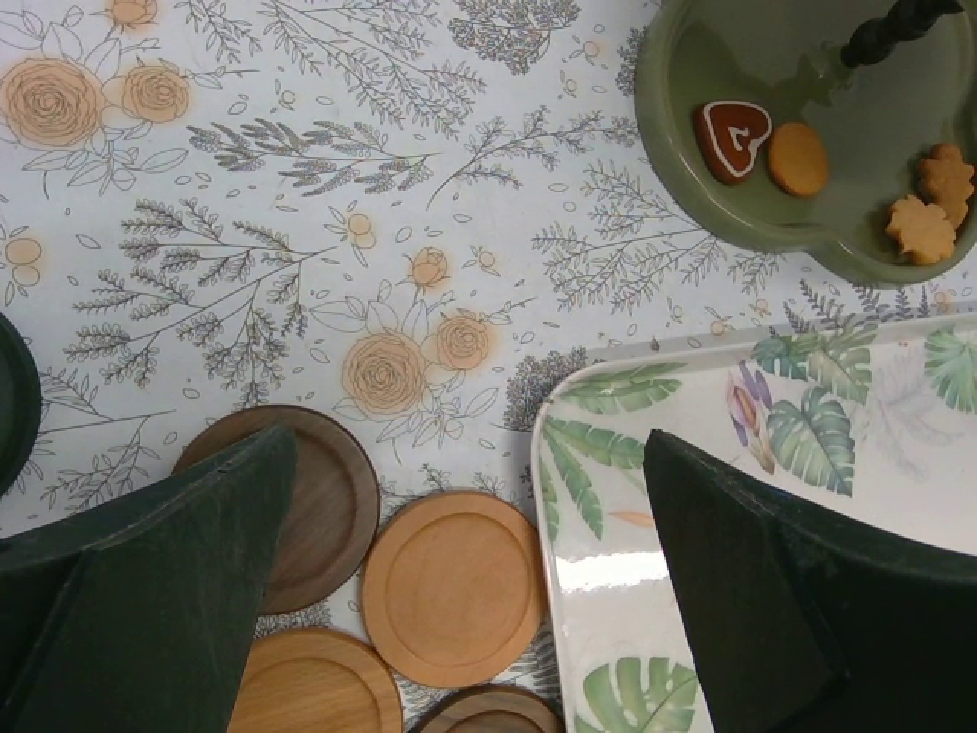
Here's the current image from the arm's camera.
- The brown coaster at [452, 579] vs the tray at [785, 408], closer to tool tip?
- the brown coaster
- The star-shaped orange biscuit at [921, 228] — how far ahead of the fingertips along the approach axis in cm?
- 21.3 cm
- is the gripper right of the star-shaped orange biscuit at [921, 228]
(Y/N)
- N
